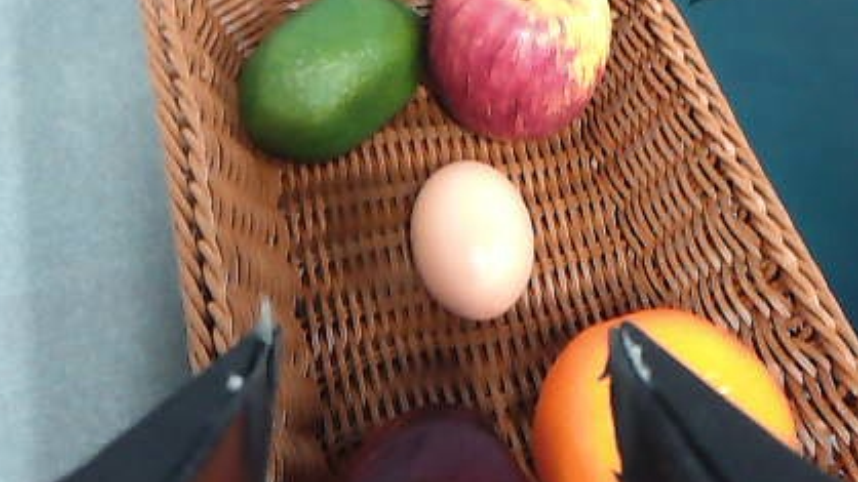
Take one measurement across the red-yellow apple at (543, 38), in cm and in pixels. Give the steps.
Actual size ~ 6.7 cm
Endpoints: (430, 38), (608, 38)
Size in pixels = 608 - 430 = 178 px
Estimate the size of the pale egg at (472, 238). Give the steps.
Actual size ~ 5.5 cm
Endpoints: (472, 163), (472, 318)
Size in pixels = 318 - 163 = 155 px
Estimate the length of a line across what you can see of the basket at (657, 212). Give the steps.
Actual size ~ 19.9 cm
Endpoints: (181, 278), (779, 203)
Size in pixels = sqrt((779 - 181)**2 + (278 - 203)**2) = 603 px
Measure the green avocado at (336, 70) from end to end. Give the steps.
Actual size ~ 7.8 cm
Endpoints: (253, 137), (412, 10)
Size in pixels = sqrt((412 - 253)**2 + (137 - 10)**2) = 203 px
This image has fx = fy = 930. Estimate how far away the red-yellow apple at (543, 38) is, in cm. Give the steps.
Distance = focal length * actual size / size in pixels = 930 * 6.7 / 178 = 35.0 cm
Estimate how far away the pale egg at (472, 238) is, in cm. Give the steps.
Distance = focal length * actual size / size in pixels = 930 * 5.5 / 155 = 33.0 cm
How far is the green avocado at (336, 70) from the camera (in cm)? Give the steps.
Distance = focal length * actual size / size in pixels = 930 * 7.8 / 203 = 35.7 cm
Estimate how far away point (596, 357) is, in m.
0.282
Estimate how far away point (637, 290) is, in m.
0.356
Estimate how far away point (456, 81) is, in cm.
35.2
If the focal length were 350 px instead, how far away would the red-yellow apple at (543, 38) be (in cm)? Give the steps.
Distance = focal length * actual size / size in pixels = 350 * 6.7 / 178 = 13.2 cm
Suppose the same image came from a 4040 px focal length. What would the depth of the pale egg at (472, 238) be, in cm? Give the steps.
Distance = focal length * actual size / size in pixels = 4040 * 5.5 / 155 = 143.4 cm
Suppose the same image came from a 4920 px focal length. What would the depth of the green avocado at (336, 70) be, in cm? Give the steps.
Distance = focal length * actual size / size in pixels = 4920 * 7.8 / 203 = 189.0 cm
